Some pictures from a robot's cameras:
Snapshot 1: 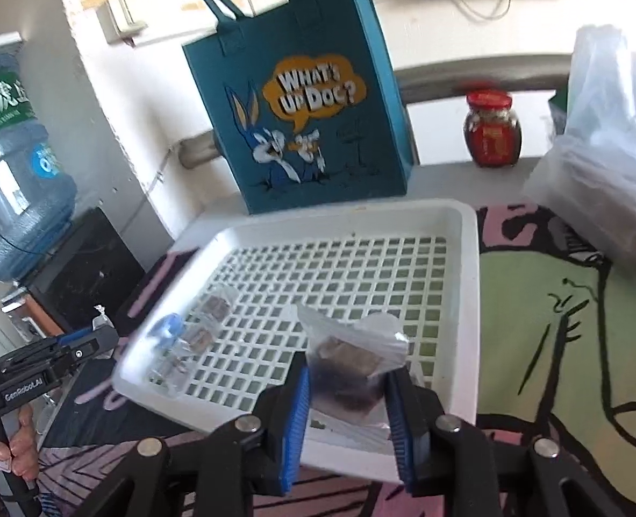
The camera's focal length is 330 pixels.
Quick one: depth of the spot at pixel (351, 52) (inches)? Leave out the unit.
13.1
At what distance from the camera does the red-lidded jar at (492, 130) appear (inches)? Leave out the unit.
14.2
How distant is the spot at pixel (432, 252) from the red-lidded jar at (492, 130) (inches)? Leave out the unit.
8.4
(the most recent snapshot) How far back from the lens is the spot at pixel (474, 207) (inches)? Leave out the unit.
13.4
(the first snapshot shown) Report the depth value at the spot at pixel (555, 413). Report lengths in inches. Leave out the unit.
5.7
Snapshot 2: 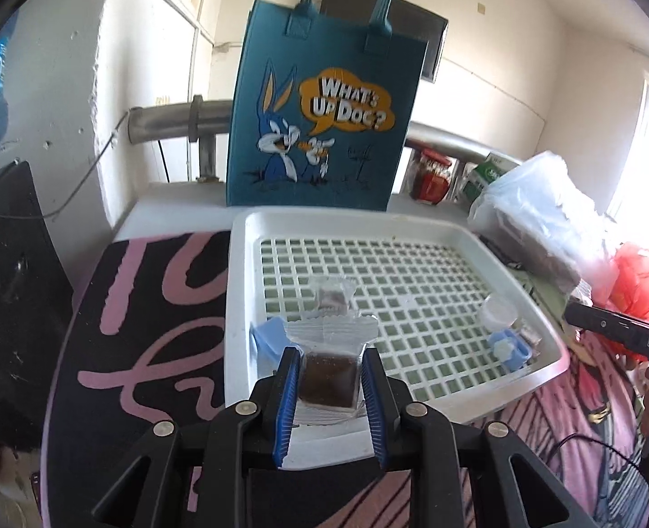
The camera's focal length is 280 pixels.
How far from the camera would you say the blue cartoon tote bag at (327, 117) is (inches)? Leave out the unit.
13.8
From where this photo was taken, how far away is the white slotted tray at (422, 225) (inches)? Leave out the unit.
13.7
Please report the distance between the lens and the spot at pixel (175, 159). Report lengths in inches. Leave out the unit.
23.8
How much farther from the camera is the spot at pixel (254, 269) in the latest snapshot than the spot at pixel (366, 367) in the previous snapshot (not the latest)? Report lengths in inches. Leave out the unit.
5.9
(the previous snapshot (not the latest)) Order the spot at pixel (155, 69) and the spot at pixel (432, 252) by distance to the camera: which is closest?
spot at pixel (432, 252)
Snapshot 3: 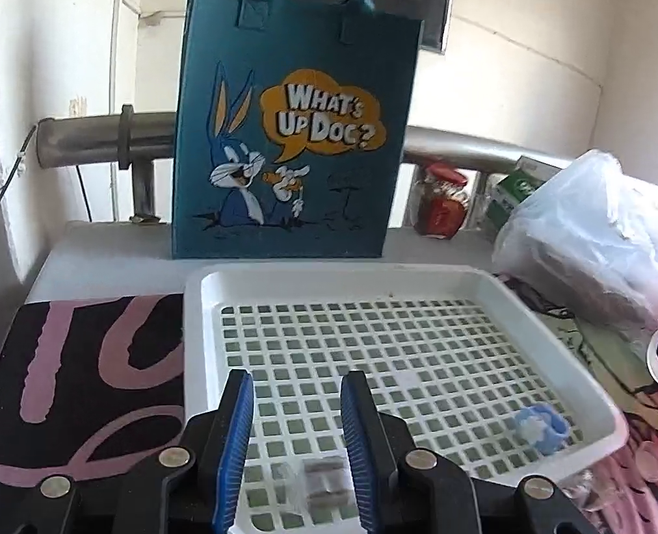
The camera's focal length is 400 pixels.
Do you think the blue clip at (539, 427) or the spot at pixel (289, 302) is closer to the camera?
blue clip at (539, 427)
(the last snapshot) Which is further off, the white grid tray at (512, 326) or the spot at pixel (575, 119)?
spot at pixel (575, 119)
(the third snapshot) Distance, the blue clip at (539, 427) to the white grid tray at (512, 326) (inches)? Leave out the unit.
5.6
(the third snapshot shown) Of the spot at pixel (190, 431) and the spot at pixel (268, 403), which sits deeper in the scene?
spot at pixel (268, 403)
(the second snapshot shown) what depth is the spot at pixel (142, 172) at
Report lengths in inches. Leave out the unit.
15.9
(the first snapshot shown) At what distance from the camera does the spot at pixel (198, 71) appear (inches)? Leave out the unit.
15.3
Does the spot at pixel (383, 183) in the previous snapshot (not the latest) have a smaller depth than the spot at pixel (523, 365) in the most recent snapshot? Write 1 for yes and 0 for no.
0
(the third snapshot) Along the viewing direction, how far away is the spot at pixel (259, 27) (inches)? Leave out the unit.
13.5
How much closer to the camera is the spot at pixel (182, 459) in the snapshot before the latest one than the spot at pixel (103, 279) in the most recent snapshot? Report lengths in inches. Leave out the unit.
11.5
